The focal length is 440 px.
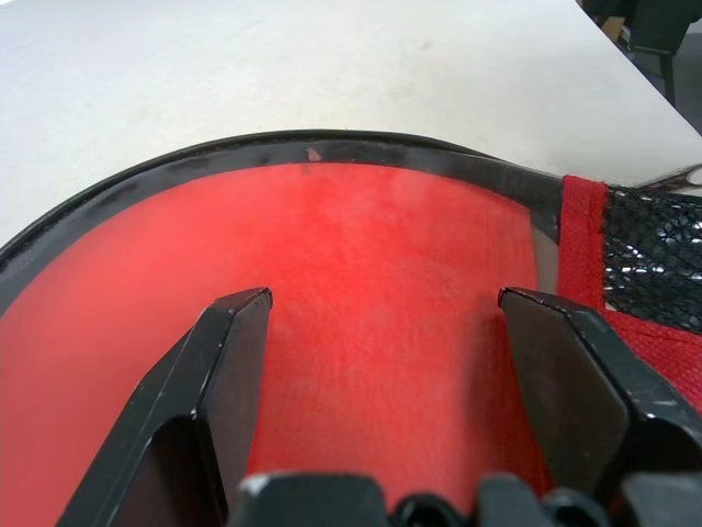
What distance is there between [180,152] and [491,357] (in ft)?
0.406

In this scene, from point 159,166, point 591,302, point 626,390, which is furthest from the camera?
point 159,166

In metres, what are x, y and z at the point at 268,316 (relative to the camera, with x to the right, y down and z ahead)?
(-0.020, 0.013, 0.103)

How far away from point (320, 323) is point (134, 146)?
0.142 meters

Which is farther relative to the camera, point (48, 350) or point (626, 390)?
point (48, 350)

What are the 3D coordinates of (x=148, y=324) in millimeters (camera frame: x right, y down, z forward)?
(-54, 16, 113)

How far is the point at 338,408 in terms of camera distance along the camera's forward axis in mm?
97

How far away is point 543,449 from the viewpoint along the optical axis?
0.265ft

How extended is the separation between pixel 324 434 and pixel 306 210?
72 millimetres

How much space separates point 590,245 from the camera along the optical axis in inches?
4.48

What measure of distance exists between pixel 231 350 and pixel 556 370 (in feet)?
0.184

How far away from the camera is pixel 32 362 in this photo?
0.106 metres

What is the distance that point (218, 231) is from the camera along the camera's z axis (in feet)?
0.440

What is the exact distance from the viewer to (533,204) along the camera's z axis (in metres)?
0.130

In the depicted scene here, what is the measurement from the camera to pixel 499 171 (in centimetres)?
13.7

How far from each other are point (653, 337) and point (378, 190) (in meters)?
0.085

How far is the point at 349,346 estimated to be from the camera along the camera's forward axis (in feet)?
0.348

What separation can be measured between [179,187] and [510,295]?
11.2 centimetres

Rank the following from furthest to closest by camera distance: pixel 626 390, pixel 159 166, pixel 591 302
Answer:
pixel 159 166 → pixel 591 302 → pixel 626 390

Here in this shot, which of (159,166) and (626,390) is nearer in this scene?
(626,390)

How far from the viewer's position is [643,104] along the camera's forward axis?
19.5cm

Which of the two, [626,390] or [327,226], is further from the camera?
[327,226]

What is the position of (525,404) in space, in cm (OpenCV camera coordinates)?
(3.5, 2.9, 9.0)
